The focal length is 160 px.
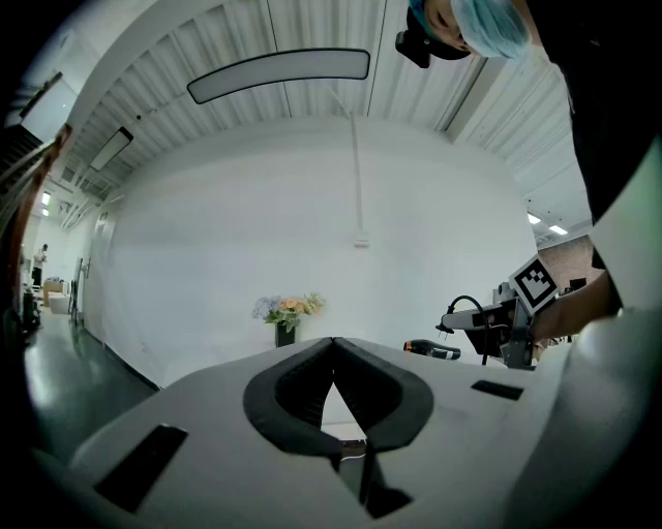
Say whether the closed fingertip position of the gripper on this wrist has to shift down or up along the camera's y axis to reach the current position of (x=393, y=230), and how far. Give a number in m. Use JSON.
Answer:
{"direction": "up", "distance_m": 0.259}

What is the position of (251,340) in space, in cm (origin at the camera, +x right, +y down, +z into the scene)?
(-46.7, 45.4, 80.8)

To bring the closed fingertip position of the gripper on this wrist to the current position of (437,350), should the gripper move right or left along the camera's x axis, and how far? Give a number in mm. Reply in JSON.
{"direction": "right", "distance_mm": 404}

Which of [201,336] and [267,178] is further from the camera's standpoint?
[267,178]

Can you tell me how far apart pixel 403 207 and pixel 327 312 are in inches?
33.13

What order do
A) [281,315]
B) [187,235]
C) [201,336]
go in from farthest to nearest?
[187,235] → [201,336] → [281,315]

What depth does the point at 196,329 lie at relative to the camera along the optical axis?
82.1 centimetres

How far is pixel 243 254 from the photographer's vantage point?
0.915 metres

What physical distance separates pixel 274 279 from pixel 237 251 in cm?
32.7

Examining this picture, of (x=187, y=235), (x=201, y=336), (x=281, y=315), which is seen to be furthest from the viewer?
(x=187, y=235)

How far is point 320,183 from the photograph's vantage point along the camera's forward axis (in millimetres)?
1010

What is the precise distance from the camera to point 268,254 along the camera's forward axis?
91.1 cm

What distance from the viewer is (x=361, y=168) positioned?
1.035 metres

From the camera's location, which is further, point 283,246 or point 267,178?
point 267,178

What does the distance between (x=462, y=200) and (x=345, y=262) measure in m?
1.100

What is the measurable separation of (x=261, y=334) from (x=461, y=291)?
50.83 inches

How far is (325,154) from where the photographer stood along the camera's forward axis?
1.071 m

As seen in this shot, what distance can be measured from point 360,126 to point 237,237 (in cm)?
142.2

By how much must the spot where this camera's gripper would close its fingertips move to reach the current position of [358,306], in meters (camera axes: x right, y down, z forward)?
(0.143, 0.186, 0.735)

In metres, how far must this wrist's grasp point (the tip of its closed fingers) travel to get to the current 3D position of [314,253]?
0.813

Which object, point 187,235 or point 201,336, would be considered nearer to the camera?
point 201,336

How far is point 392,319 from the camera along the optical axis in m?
0.826

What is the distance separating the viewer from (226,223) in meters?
0.965

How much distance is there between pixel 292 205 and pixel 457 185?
134.5cm

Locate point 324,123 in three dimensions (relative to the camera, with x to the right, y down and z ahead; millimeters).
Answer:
(-65, -1310, 1166)

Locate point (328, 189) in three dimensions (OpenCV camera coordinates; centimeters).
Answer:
(-1.9, -50.3, 99.9)

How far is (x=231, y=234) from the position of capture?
94.7 cm
